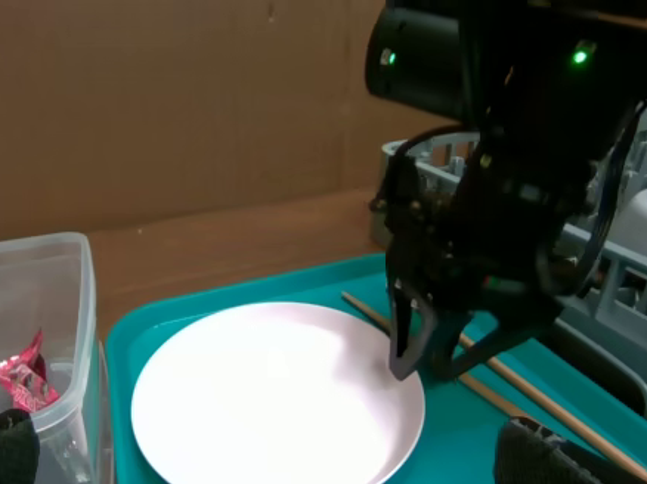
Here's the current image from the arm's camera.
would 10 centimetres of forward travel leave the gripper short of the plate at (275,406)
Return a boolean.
True
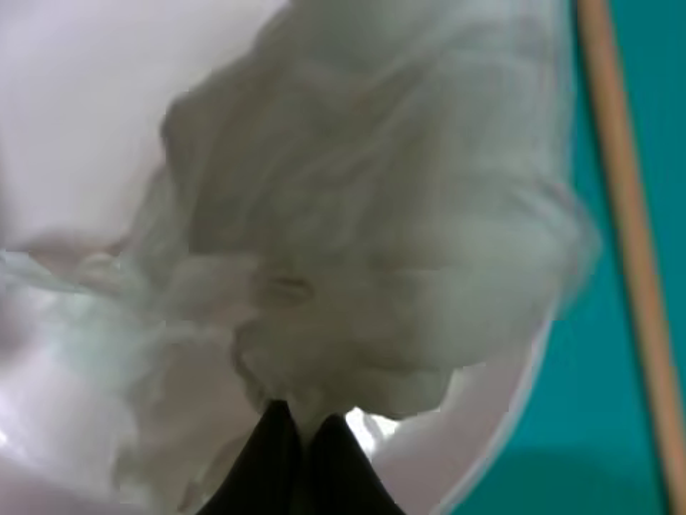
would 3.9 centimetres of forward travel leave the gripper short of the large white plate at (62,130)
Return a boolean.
True
